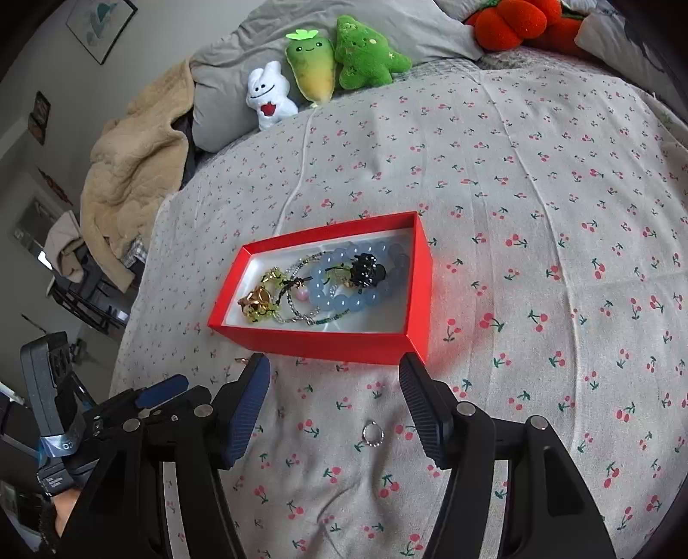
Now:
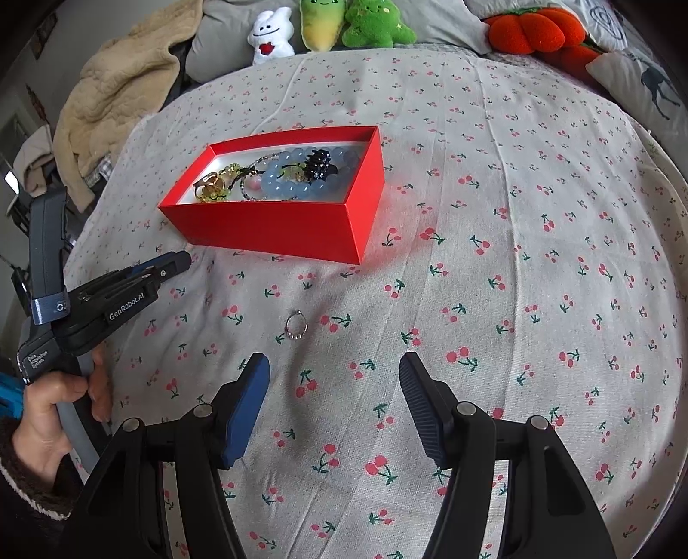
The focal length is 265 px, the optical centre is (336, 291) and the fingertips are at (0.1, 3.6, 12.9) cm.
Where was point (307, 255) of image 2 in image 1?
[371, 362]
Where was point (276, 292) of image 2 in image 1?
[347, 404]
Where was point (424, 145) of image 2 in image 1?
[463, 206]
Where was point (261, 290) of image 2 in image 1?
[332, 404]
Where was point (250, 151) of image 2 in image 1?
[287, 249]
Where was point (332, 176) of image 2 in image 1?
[383, 283]
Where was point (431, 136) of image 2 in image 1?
[466, 191]
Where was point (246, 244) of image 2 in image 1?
[307, 354]
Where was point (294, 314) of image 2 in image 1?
[369, 423]
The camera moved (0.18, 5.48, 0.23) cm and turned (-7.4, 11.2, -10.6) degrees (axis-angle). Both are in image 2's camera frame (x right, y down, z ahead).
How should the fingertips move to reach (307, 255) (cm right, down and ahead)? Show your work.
In image 1: (371, 362)
Lens distortion: small
With the camera's turn undone = (371, 362) rotated by (7.4, -11.2, 10.6) degrees = (309, 327)
Disparity in y = 327 - 255 = 72 px
Pixels from centre = 327 - 291 = 36 px
Depth = (focal length * move down - pixels from centre * move ahead) / disparity = (265 * 5.48 - 36 * 0.23) / 72 = (1452.2 - 8.28) / 72 = 1443.92 / 72 = 20.1 cm
Right of the camera = (x - centre x) * depth / focal length = (307 - 336) * 20.1 / 265 = -2.2 cm
Down from the camera = (y - centre y) * depth / focal length = (255 - 291) * 20.1 / 265 = -2.7 cm
Offset = (right, down, depth) - fingertips = (-2.2, -2.7, 20.1) - (0.1, 3.6, 12.9) = (-2.3, -6.3, 7.2) cm
If I closed now, would that point be between the fingertips? no
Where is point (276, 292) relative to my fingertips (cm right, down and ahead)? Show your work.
In image 1: (347, 404)
Lens distortion: too large to triangulate
Depth ~ 18.5 cm
Right of the camera = (x - centre x) * depth / focal length = (276 - 336) * 18.5 / 265 = -4.2 cm
Down from the camera = (y - centre y) * depth / focal length = (292 - 291) * 18.5 / 265 = 0.1 cm
Offset = (right, down, depth) - fingertips = (-4.2, 0.1, 18.5) - (0.1, 3.6, 12.9) = (-4.3, -3.5, 5.6) cm
If I closed now, would that point be between the fingertips? no
